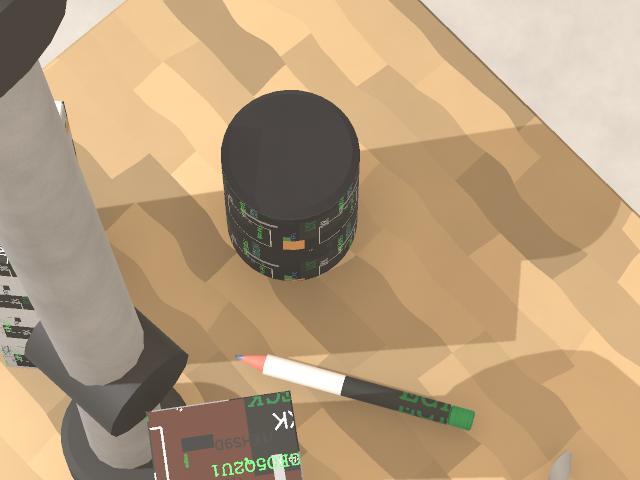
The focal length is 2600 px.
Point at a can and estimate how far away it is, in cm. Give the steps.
Location: (291, 184)
Opposite edges: (223, 185), (358, 185)
Apparent size = 358 - 223 = 135 px
Real size ≈ 7.2 cm
Depth = focal length * real size / apparent size = 2600 * 7.2 / 135 = 138.7 cm
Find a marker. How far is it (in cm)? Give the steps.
Location: (361, 390)
Opposite edges: (235, 355), (472, 421)
Apparent size = sqrt((472 - 235)^2 + (421 - 355)^2) = 246 px
Real size ≈ 13.7 cm
Depth = focal length * real size / apparent size = 2600 * 13.7 / 246 = 144.8 cm
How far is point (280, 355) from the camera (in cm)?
145.7
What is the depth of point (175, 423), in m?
1.238
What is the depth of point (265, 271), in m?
1.461
